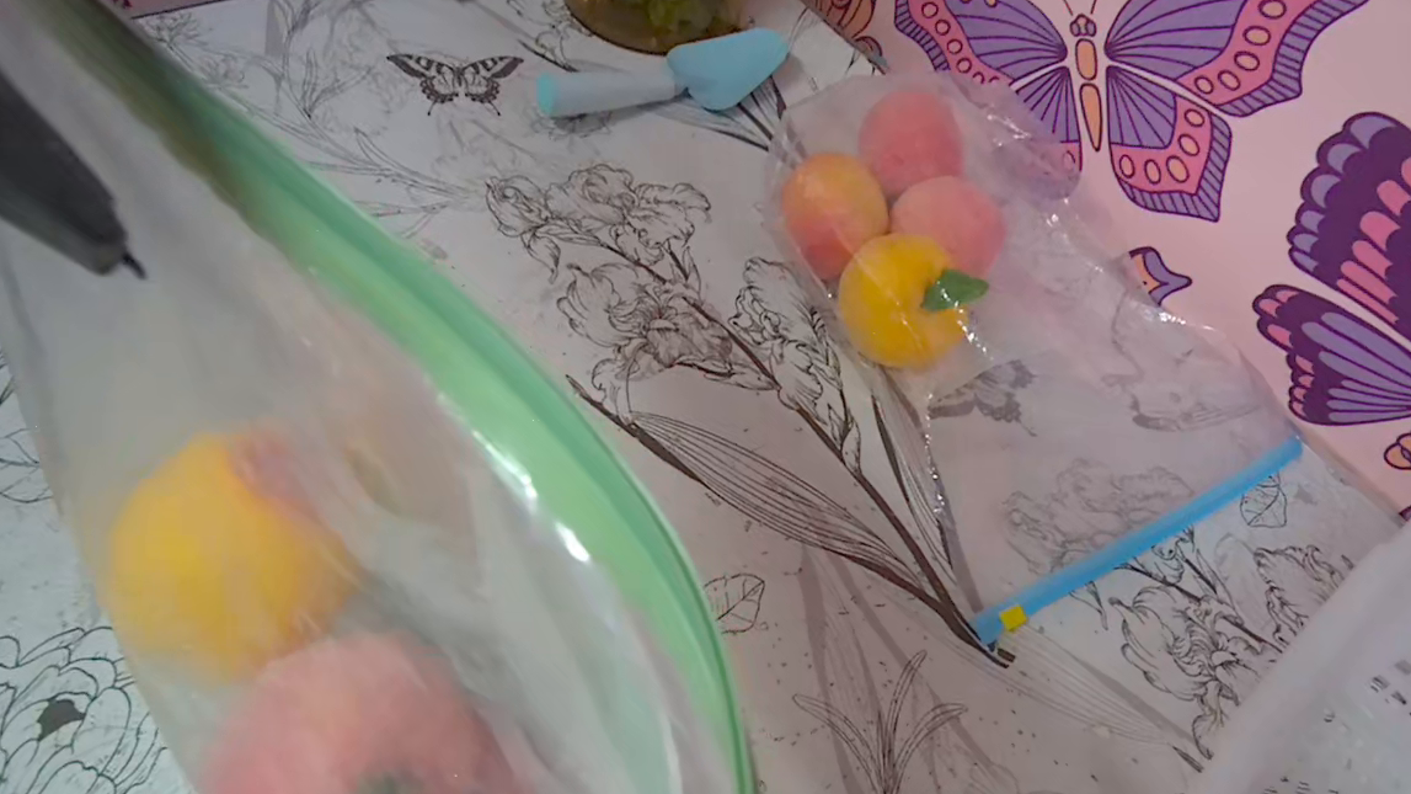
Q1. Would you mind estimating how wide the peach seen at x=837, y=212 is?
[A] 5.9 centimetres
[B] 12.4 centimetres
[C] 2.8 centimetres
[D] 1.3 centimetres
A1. [A]

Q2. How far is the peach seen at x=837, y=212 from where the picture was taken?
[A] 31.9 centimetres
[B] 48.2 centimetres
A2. [B]

